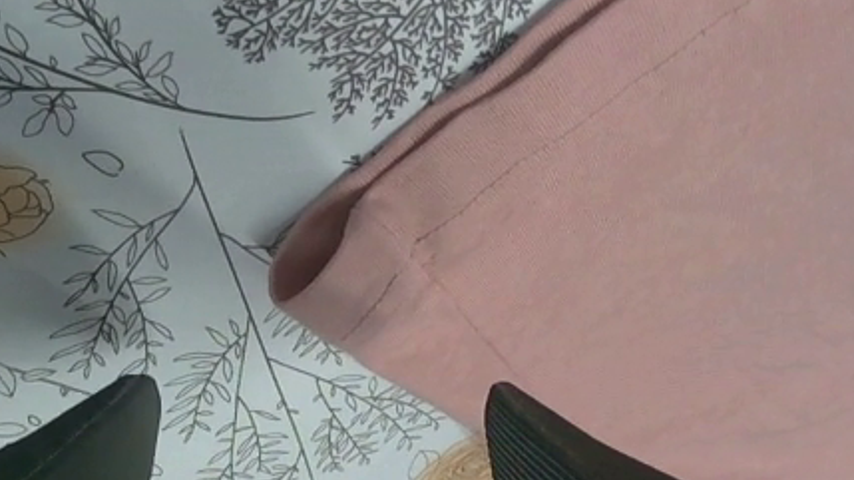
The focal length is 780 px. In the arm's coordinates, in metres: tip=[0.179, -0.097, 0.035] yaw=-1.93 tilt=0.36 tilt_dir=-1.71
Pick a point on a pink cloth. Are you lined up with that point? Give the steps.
Pink cloth: pixel (687, 222)
Spot straight below the gripper: (274, 309)
Offset right in the picture ≈ 0.102 m
Offset up in the picture ≈ 0.000 m
Picture right, in the arm's axes = (cos(yaw), sin(yaw)) = (cos(-1.93), sin(-1.93)) = (-0.352, -0.936)
Picture up, in the arm's axes = (-sin(yaw), cos(yaw)) = (0.936, -0.352)
Move = offset right · picture right + offset up · picture up = 0.102 · (-0.352, -0.936) + 0.000 · (0.936, -0.352) = (-0.036, -0.095) m
New position = tip + move = (0.179, -0.097) + (-0.036, -0.095) = (0.143, -0.192) m
Distance to move = √((-0.036)² + (-0.095)²) = 0.102 m
Lined up (within 0.02 m)? 0.102 ≥ 0.02, so no
